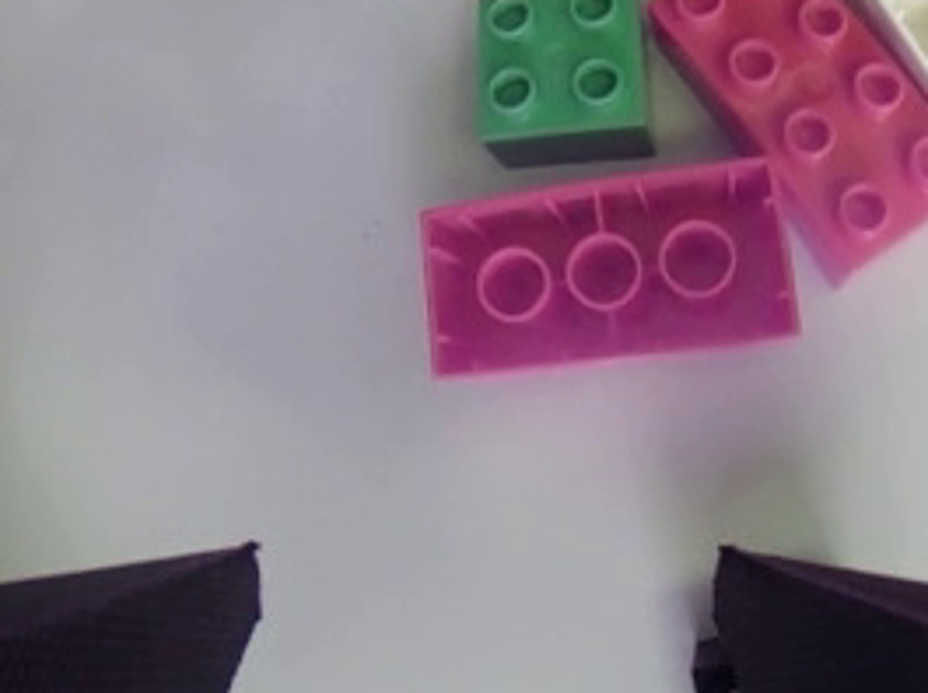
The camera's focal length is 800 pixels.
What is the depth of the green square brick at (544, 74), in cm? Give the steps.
True size ≈ 3.1 cm
Edge pixels: (478, 79), (646, 68)
Apparent size = √((646 - 478)² + (79 - 68)²) = 168 px
Distance = focal length × true size / apparent size = 800 × 3.1 / 168 = 14.8 cm
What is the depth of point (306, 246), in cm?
17.5
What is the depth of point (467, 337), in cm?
14.1
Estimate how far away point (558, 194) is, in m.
0.136
